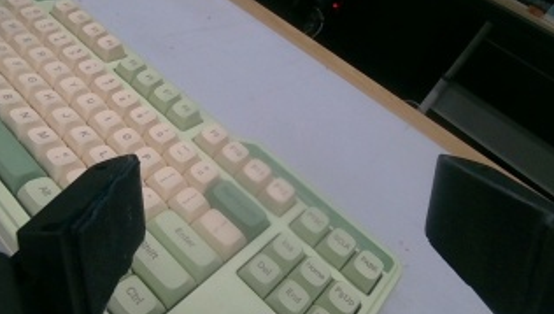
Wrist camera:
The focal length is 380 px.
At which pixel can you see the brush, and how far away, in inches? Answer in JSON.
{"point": null, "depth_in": null}
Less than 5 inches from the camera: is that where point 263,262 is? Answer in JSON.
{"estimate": false}
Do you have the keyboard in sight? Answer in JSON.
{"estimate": true}
